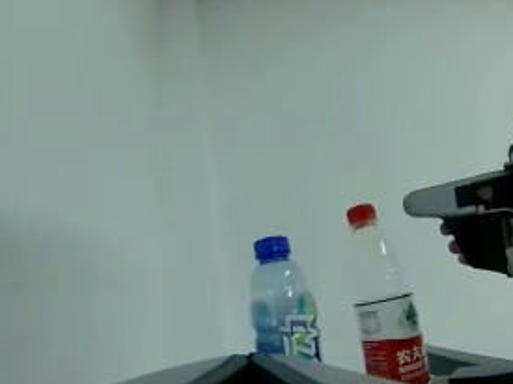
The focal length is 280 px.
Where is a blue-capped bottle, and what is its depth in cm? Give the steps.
Pixel: (284, 306)
Edge pixels: (250, 303), (311, 296)
Apparent size = √((311 - 250)² + (303 - 296)²) = 61 px
True size ≈ 6.1 cm
Distance = focal length × true size / apparent size = 280 × 6.1 / 61 = 28.0 cm
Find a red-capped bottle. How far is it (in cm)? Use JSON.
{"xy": [385, 317], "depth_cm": 23.6}
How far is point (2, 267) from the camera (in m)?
0.271
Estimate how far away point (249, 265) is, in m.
0.702
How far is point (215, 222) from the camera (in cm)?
72.5
